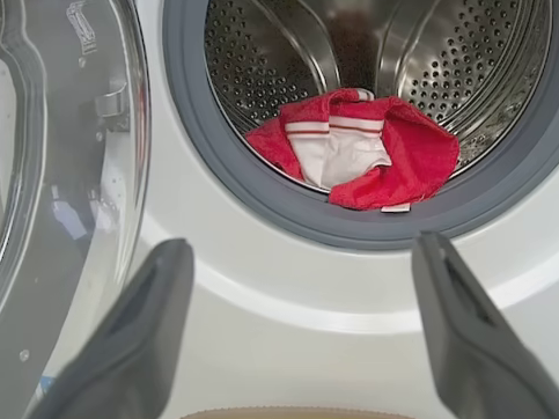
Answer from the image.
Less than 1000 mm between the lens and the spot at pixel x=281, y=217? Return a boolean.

True

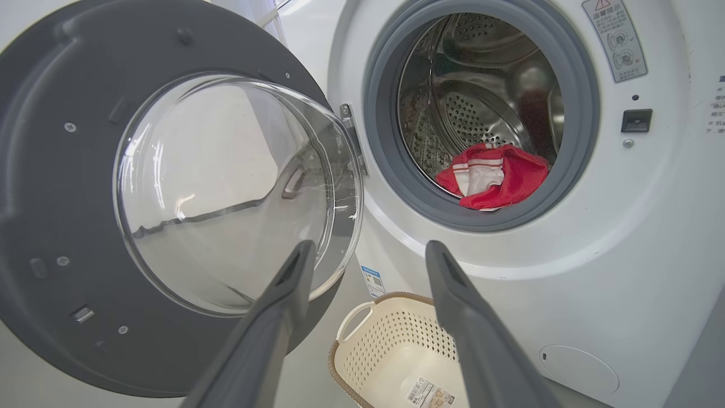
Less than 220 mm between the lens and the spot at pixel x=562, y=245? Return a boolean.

False

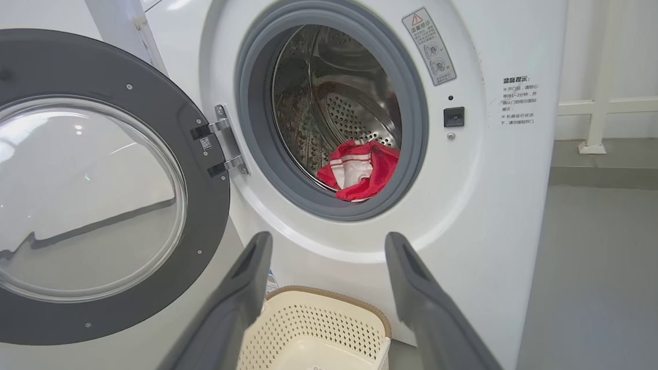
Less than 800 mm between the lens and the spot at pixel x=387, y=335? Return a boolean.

True

